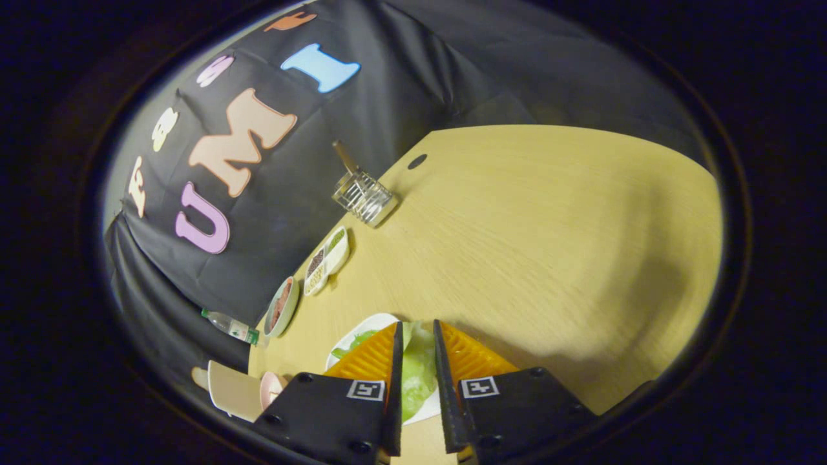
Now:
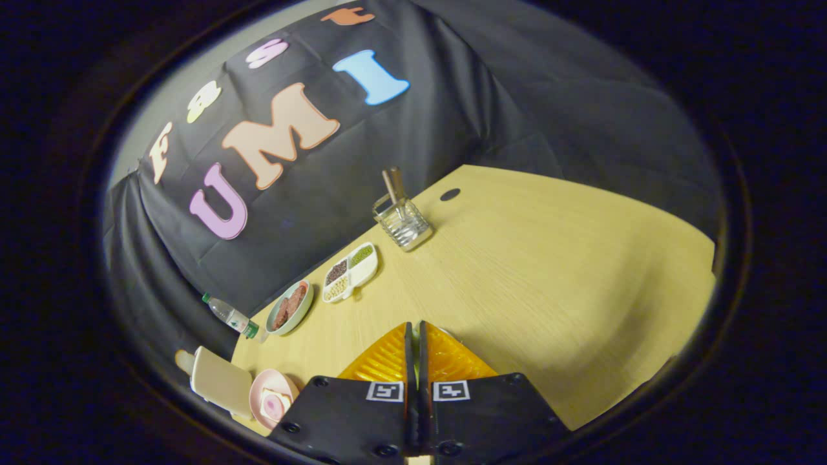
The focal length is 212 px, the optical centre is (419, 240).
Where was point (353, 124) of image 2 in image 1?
[310, 115]
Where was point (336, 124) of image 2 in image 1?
[293, 118]
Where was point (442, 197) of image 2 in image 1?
[409, 166]
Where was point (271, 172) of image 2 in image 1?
[240, 178]
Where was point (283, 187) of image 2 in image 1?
[255, 190]
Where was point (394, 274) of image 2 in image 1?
[364, 254]
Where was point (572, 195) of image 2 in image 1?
[544, 136]
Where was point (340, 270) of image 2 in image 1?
[318, 260]
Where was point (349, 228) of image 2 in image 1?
[328, 218]
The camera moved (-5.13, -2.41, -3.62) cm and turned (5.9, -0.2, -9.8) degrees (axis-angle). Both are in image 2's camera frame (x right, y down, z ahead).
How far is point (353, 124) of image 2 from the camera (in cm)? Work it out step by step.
Same point in image 1: (310, 115)
Lens distortion: too large to triangulate
Estimated depth ≈ 60.5 cm
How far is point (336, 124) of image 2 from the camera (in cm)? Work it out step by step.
Same point in image 1: (293, 118)
Lens distortion: too large to triangulate
Estimated depth ≈ 58.9 cm
